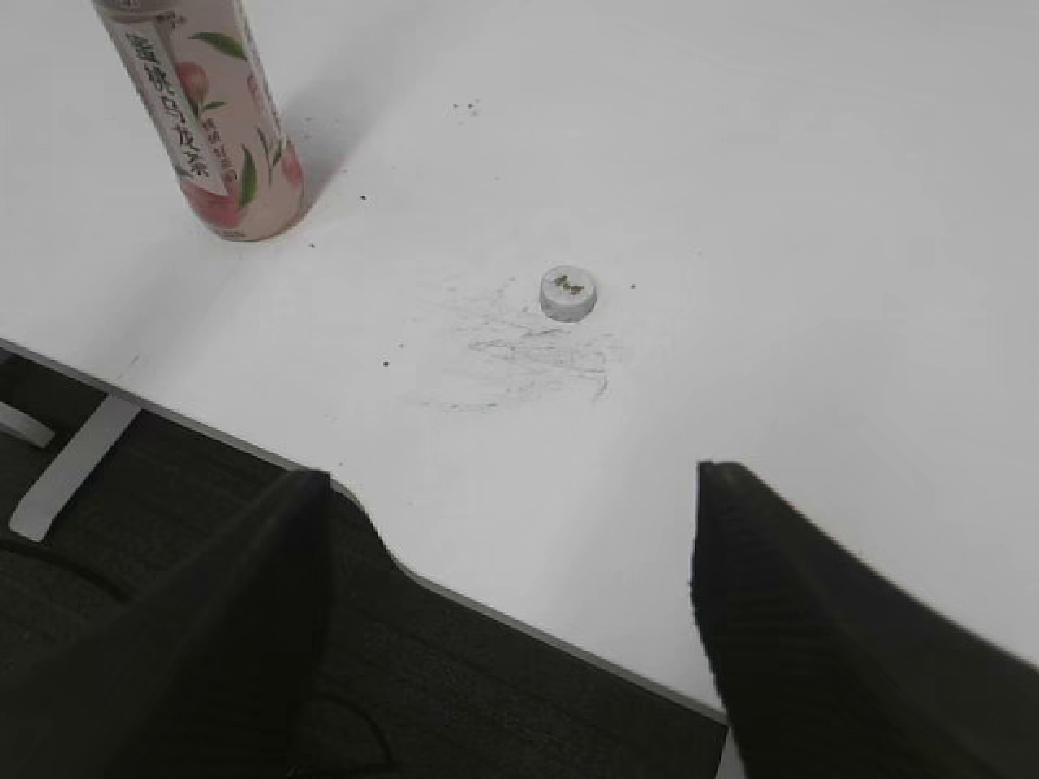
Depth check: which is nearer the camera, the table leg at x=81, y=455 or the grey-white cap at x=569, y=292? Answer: the grey-white cap
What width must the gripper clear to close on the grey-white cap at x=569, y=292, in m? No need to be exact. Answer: 0.03 metres
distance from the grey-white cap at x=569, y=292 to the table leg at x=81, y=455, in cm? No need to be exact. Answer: 126 centimetres
